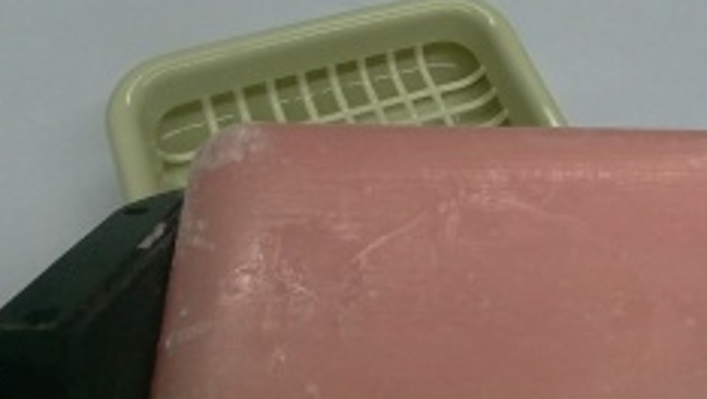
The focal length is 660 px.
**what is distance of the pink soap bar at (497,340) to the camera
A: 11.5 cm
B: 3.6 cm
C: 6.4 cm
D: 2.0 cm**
C: 6.4 cm

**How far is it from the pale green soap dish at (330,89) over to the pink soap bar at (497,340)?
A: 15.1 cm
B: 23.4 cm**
A: 15.1 cm

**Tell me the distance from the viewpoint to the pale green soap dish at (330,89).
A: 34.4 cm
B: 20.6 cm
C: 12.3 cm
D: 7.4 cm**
B: 20.6 cm

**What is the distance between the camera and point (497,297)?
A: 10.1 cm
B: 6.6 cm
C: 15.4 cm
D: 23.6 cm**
B: 6.6 cm

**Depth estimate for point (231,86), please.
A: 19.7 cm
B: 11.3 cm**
A: 19.7 cm

